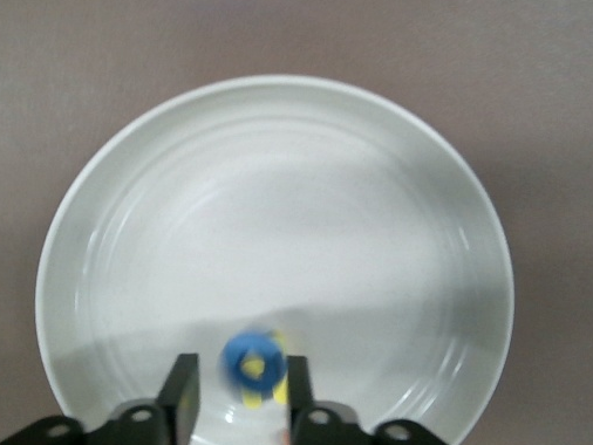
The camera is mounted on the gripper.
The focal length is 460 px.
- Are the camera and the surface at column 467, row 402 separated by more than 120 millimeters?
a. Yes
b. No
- a.
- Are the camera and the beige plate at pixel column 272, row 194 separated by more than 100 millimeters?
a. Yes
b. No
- a.
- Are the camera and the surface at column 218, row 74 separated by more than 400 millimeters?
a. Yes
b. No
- b.
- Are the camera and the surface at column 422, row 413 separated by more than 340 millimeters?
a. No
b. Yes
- a.
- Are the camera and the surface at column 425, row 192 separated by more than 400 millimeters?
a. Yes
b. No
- b.
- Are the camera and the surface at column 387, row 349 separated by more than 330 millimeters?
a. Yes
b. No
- b.
